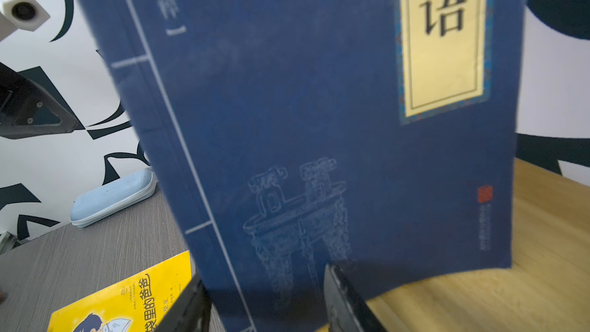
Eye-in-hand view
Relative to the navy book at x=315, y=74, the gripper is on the left.
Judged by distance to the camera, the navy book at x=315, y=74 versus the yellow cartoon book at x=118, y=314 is closer.
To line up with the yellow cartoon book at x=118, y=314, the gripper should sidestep left.
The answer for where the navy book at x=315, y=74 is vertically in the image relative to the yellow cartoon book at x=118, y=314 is up.
